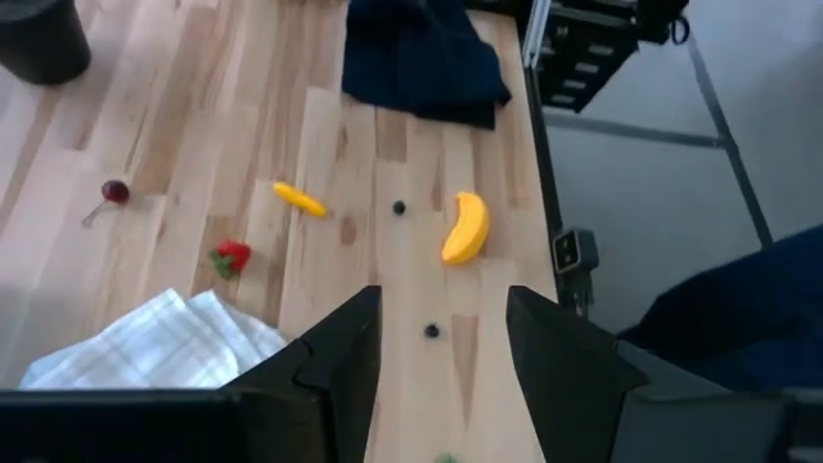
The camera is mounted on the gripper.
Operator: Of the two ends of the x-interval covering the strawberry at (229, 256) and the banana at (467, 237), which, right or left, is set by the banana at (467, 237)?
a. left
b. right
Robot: b
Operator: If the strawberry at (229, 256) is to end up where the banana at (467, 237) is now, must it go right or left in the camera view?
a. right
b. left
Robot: a
